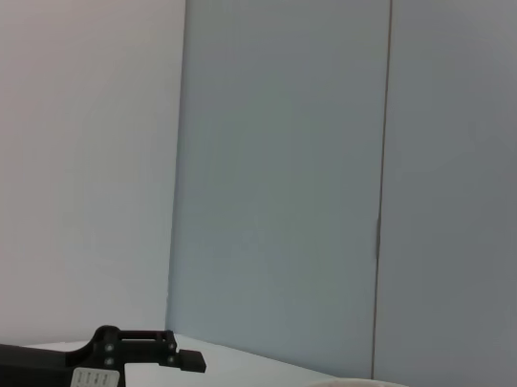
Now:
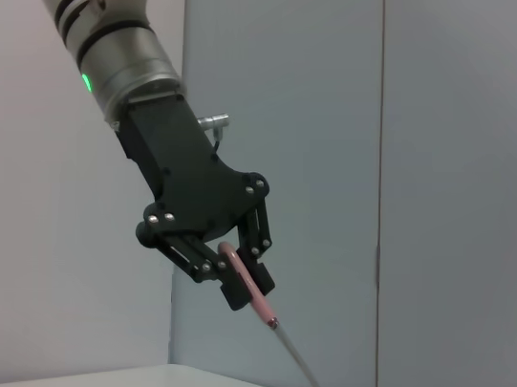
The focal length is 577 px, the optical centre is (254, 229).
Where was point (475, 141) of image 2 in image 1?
[480, 115]
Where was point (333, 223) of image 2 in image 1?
[334, 194]
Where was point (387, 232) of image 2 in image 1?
[388, 204]
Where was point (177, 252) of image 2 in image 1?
moved
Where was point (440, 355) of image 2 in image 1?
[436, 326]
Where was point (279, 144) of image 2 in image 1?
[282, 114]
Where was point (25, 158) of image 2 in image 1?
[25, 120]
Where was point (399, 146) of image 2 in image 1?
[404, 118]
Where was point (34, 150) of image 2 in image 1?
[34, 112]
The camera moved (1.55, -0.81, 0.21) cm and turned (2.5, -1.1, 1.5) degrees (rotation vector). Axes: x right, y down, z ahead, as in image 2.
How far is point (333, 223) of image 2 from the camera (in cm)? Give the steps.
Same point in image 1: (334, 194)
Lens distortion: small
With the camera's turn undone = (334, 194) rotated by (-2.5, 1.1, -1.5) degrees = (345, 217)
Disparity in x = 345 − 333 = 12 px
Pixels from centre = 345 − 254 = 91 px
Depth = (focal length × move right − pixels from centre × move ahead) ÷ disparity = (577 × 1.55 − 91 × 0.21) ÷ 12 = (894.35 − 19.11) ÷ 12 = 875.24 ÷ 12 = 72.9 cm
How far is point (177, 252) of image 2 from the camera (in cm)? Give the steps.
Same point in image 1: it moved, so can't triangulate
Depth ≈ 32.7 cm
